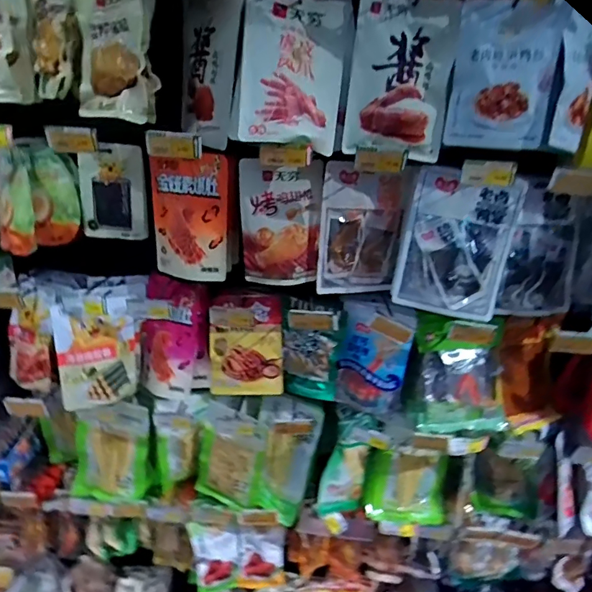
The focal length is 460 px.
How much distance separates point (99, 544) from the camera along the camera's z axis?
113.6 cm

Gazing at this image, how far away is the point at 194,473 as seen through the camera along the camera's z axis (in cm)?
113.9

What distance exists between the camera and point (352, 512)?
107.0 cm

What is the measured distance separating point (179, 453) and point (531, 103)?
1029mm

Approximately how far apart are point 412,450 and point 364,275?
1.386ft

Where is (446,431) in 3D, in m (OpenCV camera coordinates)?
(0.328, 0.296, 0.992)

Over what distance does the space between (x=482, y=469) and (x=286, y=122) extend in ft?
3.01

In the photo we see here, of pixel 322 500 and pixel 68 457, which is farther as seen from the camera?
pixel 68 457

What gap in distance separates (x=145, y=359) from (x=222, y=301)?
0.24 meters

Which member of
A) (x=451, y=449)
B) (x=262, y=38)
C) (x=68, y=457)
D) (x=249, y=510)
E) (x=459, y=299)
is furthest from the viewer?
(x=68, y=457)

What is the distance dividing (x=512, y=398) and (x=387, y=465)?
12.89 inches

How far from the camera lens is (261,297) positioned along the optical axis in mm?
1078

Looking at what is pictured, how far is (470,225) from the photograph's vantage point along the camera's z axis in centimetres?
87.0

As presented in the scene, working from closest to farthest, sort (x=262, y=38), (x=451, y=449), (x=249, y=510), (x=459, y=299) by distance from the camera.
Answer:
1. (x=262, y=38)
2. (x=459, y=299)
3. (x=451, y=449)
4. (x=249, y=510)

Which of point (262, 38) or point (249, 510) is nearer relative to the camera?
point (262, 38)

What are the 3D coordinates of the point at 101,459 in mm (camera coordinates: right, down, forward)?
(-472, 395, 1096)

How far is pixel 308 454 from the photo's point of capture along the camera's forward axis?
1.10m

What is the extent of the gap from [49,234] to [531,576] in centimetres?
144.7

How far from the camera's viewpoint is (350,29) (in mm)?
791

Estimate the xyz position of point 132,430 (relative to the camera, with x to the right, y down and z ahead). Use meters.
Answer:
(-0.381, 0.313, 1.058)

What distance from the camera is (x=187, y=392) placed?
1.02 m

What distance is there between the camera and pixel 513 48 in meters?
0.76

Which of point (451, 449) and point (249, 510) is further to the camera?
point (249, 510)
